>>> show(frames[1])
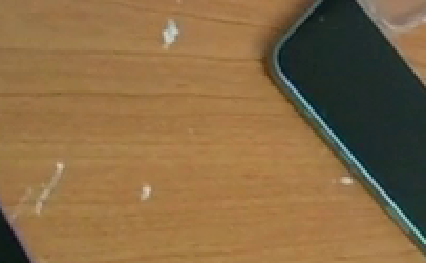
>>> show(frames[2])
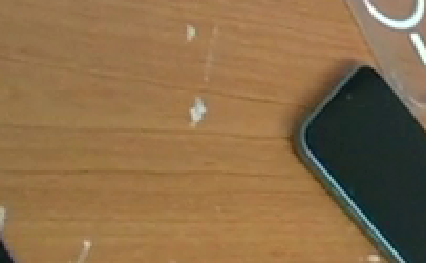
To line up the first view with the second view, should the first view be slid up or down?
down
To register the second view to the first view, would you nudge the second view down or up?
up
